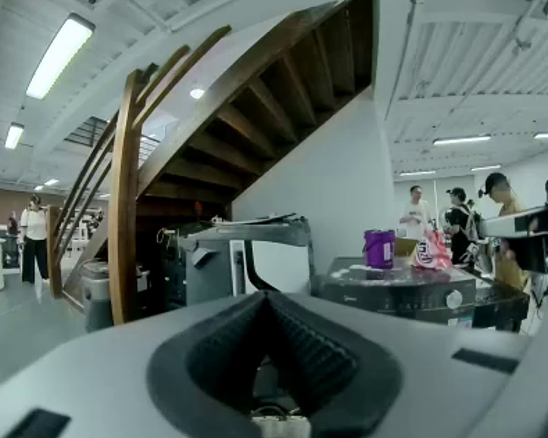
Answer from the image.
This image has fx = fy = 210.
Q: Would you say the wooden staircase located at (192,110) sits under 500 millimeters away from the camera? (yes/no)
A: no
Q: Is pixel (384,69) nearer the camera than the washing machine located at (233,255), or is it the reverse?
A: the washing machine located at (233,255)
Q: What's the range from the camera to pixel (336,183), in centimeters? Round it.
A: roughly 206 centimeters
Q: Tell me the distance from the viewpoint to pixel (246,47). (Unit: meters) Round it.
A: roughly 1.11 meters
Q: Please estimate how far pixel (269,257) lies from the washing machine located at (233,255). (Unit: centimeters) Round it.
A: roughly 18 centimeters
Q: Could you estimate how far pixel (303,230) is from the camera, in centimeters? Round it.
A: roughly 119 centimeters
